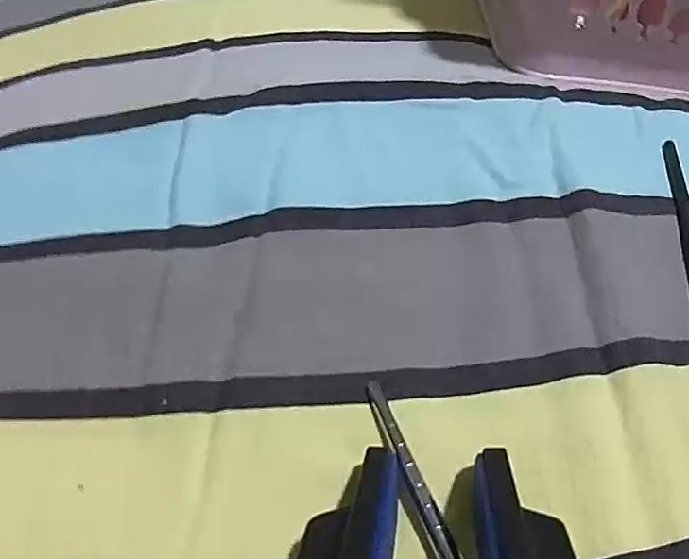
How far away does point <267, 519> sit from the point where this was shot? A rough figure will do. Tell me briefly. 0.11 m, roughly.
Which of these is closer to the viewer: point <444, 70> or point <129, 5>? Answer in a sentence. Pretty sure it's point <444, 70>.
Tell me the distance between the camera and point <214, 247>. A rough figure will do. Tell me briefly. 0.16 m from the camera.
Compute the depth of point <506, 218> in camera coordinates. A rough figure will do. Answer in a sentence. The depth is 0.16 m.
